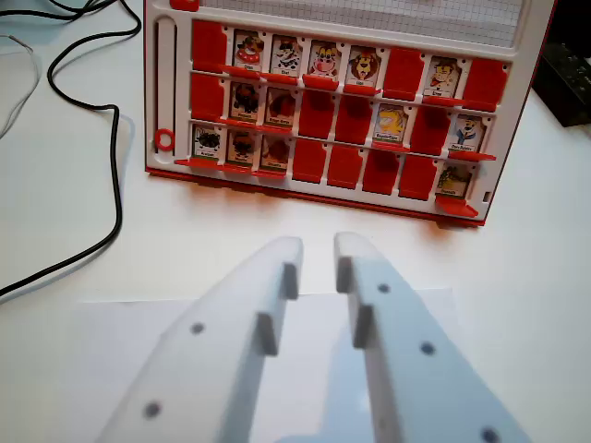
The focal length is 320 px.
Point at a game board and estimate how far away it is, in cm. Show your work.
Pixel: (166, 92)
Opposite edges: (145, 113), (520, 113)
Size in the image = 520 - 145 = 375 px
True size ≈ 30.5 cm
Depth = focal length * true size / size in the image = 320 * 30.5 / 375 = 26.0 cm
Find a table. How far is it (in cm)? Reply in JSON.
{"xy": [74, 185], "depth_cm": 29.3}
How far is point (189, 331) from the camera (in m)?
0.066
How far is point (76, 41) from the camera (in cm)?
39.3
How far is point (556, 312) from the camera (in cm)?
25.0
